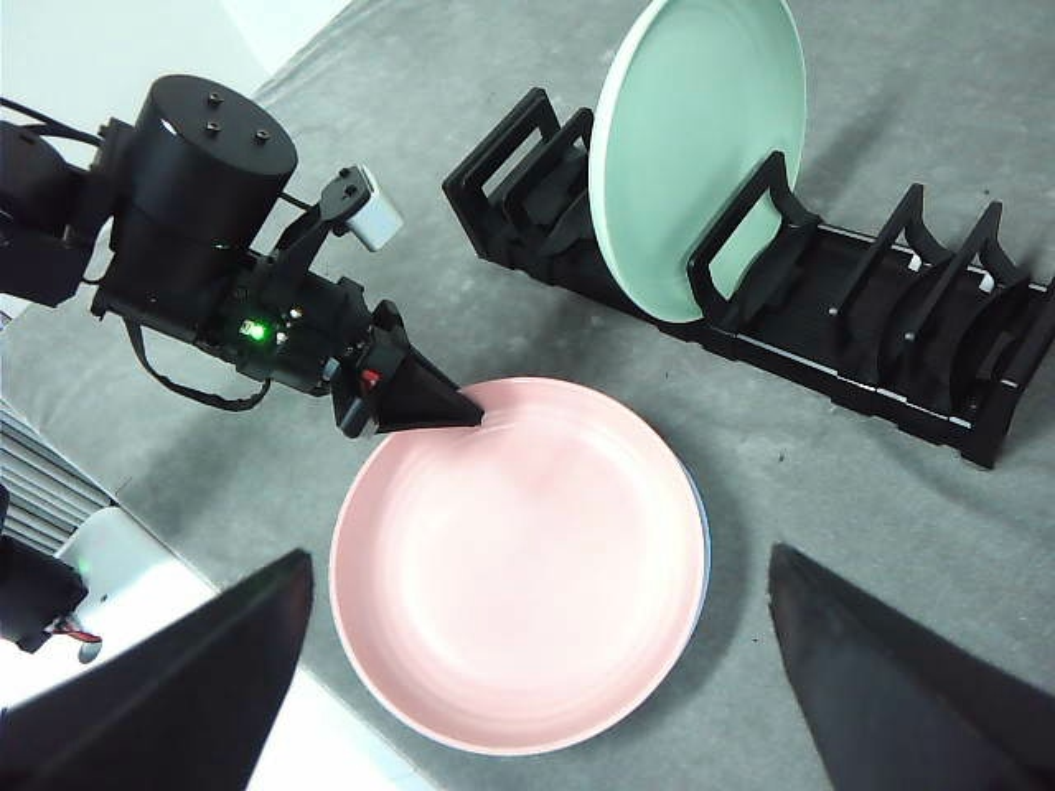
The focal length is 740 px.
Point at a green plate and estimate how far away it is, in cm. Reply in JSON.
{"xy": [704, 83], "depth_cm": 43.9}
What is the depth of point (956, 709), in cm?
7.5
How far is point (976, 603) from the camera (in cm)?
36.5
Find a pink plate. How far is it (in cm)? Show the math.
Pixel: (518, 561)
Opposite edges: (358, 671), (679, 466)
Apparent size = sqrt((679 - 358)**2 + (671 - 466)**2) = 381 px
True size ~ 21.1 cm
Depth = focal length * true size / apparent size = 740 * 21.1 / 381 = 41.0 cm
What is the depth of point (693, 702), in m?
0.382
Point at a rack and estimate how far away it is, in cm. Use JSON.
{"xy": [925, 336], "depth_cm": 39.0}
